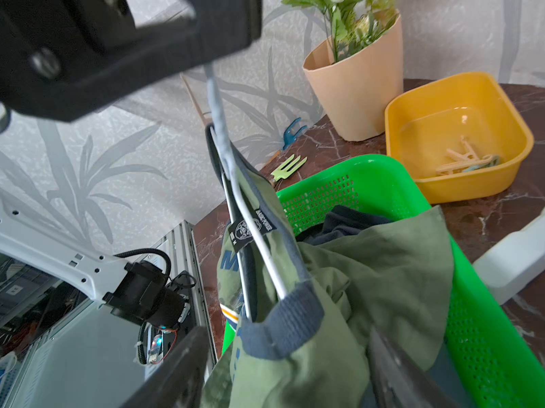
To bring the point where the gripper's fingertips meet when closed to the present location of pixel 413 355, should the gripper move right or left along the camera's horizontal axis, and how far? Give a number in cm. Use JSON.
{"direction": "right", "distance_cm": 10.8}

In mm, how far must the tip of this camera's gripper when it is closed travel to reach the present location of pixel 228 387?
185

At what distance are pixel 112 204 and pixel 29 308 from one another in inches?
93.98

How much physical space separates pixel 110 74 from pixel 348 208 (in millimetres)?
306

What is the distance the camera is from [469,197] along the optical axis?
305mm

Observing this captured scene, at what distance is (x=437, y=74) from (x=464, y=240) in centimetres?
44.4

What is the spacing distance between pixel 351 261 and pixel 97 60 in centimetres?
26.4

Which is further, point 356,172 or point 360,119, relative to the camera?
point 360,119

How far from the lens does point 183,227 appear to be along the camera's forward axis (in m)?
0.71

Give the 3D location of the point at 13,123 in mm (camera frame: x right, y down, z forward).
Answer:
(-541, -157, 517)

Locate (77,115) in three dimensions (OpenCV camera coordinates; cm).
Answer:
(-6.8, -2.9, 8.5)

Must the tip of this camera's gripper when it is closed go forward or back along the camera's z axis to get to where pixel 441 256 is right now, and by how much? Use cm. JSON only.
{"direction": "forward", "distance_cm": 10.6}

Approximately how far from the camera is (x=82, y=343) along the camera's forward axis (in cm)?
60.5

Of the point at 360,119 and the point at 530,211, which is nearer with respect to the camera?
the point at 530,211

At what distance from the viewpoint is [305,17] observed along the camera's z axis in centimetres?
63.0

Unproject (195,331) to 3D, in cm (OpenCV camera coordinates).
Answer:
(-2.9, 4.5, 8.9)

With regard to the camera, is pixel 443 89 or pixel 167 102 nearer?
pixel 443 89

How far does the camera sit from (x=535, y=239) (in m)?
0.22

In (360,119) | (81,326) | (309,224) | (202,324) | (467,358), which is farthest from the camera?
(81,326)

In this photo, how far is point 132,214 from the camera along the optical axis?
2.237 feet

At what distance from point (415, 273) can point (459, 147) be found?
0.29 meters

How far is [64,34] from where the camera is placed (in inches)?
2.98

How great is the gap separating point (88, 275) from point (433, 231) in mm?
454

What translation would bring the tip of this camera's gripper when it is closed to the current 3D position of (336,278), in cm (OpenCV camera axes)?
(6.1, 2.1, 13.9)

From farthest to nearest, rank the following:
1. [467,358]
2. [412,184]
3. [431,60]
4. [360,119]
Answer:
1. [431,60]
2. [360,119]
3. [412,184]
4. [467,358]

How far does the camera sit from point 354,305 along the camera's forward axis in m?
0.23

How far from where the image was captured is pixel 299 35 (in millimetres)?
644
